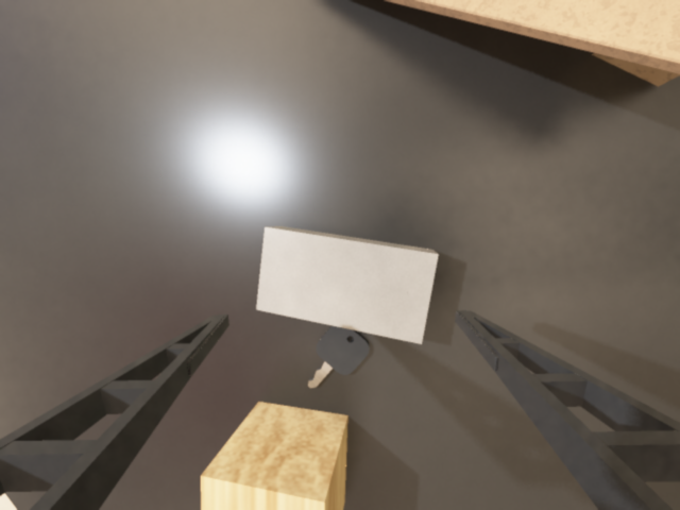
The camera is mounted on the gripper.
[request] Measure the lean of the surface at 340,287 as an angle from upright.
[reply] about 90°
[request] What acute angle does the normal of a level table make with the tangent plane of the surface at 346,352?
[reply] about 90°
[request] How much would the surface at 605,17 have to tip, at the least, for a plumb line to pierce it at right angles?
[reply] about 17°
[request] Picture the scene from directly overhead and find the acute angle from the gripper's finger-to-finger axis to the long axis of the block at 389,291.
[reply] about 9°
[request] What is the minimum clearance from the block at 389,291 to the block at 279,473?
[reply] about 6 cm
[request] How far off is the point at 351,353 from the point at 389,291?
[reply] about 5 cm
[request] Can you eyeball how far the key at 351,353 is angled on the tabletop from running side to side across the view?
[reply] about 52°
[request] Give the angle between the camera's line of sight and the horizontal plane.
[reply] about 77°
